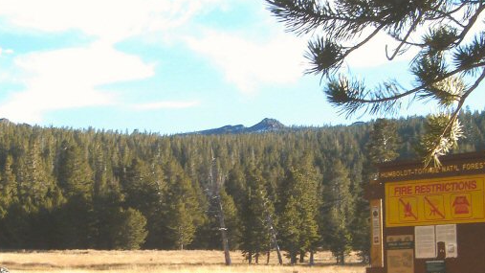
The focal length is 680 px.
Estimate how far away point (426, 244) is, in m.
7.67
